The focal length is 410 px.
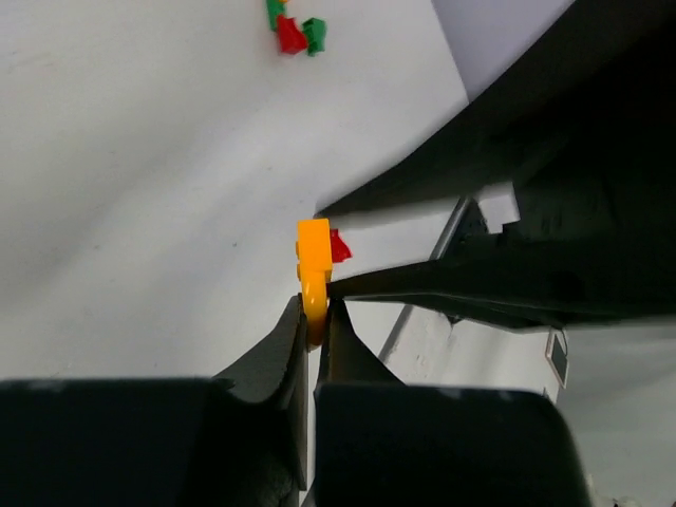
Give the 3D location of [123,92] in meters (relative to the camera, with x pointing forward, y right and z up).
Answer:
(0.276, -0.144, 0.110)

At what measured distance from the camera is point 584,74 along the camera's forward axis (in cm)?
9.2

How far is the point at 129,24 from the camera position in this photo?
11.08 inches

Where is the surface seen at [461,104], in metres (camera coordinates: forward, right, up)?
(0.668, 0.202, 0.247)

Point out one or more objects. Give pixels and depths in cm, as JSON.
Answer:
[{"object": "orange lego", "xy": [314, 255], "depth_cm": 12.5}]

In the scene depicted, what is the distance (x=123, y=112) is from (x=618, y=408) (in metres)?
1.52

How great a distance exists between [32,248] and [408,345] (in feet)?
1.29

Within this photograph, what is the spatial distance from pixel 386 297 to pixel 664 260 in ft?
0.24

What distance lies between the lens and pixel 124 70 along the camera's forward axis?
277 millimetres

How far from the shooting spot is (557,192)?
0.432ft

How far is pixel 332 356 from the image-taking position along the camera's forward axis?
0.299 ft

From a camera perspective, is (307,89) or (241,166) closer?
(241,166)

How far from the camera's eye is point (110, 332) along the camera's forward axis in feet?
0.86

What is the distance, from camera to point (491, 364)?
70.5 centimetres

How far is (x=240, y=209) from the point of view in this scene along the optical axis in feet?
1.12

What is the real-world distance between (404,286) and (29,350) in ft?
0.74

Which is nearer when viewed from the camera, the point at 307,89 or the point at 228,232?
the point at 228,232
